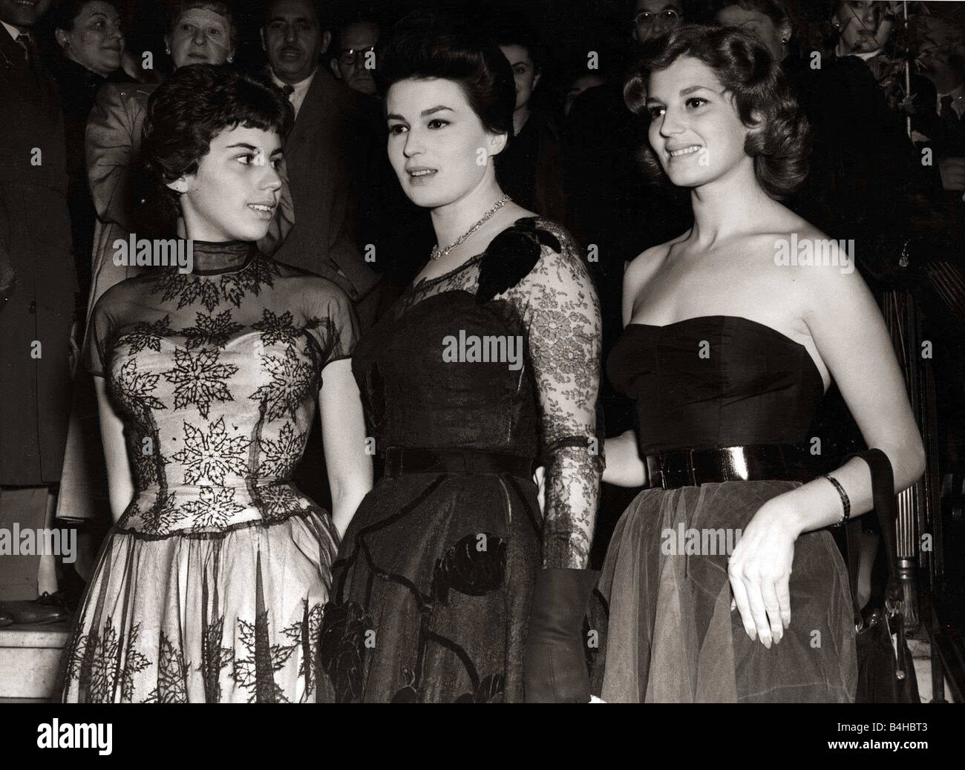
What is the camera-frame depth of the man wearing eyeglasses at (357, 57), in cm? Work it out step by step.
Opposite edges: (358, 17), (355, 91)
Actual size across the view ≈ 19.0 cm
Apparent size = sqrt((358 - 355)^2 + (91 - 17)^2) = 74 px
Focal length ≈ 1100 px
Depth = focal length * actual size / apparent size = 1100 * 19.0 / 74 = 282.4 cm
